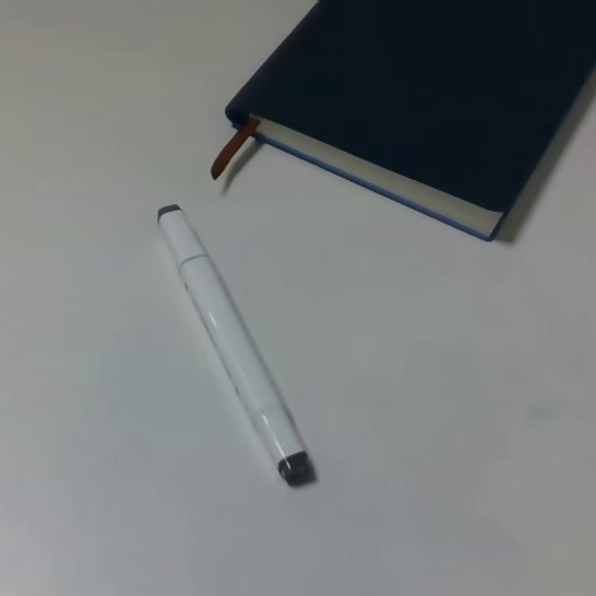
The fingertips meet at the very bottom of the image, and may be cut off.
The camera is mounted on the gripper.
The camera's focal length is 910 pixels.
[INFO] lateral correction for the notebook at (433, 104): right
[INFO] gripper-frame up/down to the notebook at (433, 104): 1.4 centimeters up
[INFO] measured depth of the notebook at (433, 104): 47.9 centimeters
[INFO] jaw tips to the pen at (263, 404) forward along the gripper's axis: 25.6 centimeters
